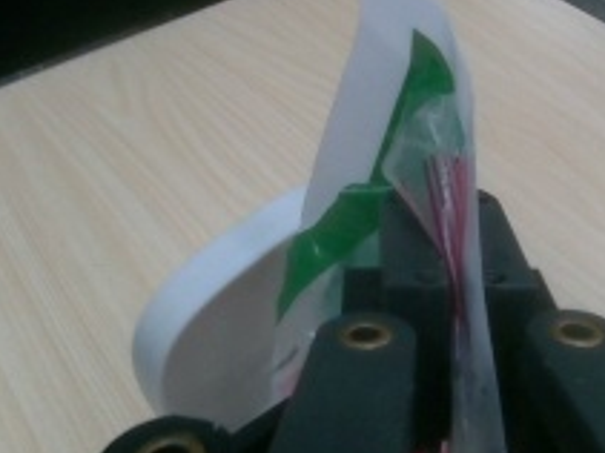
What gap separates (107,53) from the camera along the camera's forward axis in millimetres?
477

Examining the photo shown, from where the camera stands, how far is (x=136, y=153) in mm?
409

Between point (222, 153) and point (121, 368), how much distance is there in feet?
0.49

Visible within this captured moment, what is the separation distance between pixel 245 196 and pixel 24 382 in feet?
0.49

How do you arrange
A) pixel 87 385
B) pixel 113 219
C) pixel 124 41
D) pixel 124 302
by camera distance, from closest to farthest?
pixel 87 385 < pixel 124 302 < pixel 113 219 < pixel 124 41

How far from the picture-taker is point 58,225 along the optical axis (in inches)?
14.83

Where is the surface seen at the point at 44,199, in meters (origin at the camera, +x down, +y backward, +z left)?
(-0.017, -0.390, 0.152)

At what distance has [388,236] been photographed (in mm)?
92

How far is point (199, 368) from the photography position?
0.14 meters

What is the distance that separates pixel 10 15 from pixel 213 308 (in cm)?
59.6

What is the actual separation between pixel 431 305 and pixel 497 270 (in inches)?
0.41

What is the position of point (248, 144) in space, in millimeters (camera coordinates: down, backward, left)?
(-53, -409, 34)

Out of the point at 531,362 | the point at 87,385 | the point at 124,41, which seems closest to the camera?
the point at 531,362

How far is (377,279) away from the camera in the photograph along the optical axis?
0.09 metres

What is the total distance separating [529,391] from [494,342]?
0.01 metres

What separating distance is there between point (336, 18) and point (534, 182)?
217 millimetres

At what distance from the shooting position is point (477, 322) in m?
0.08

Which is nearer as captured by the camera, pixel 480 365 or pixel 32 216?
pixel 480 365

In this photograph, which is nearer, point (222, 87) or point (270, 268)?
point (270, 268)

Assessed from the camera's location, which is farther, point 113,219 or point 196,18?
point 196,18

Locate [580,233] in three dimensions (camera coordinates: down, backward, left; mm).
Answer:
(5, -350, -163)

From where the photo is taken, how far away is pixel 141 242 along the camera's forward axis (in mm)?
365

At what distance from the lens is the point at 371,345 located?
7.0 cm
